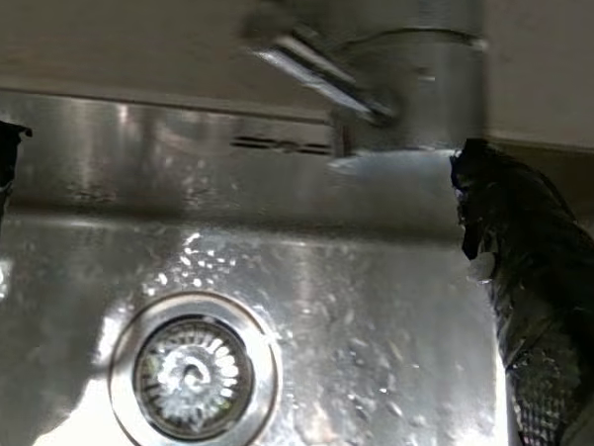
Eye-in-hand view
Is the faucet at [402, 38] nearer than 0.3 m to the camera or not? yes
From this vantage point, how far off is the spot at [378, 71]? Report lengths in m. 0.179
Kindly provide the distance between the faucet at [402, 38] and the spot at [388, 443]. Report lengths in m. 0.361
How much distance separates the camera from the spot at [388, 443]? Report lengths in m. 0.475
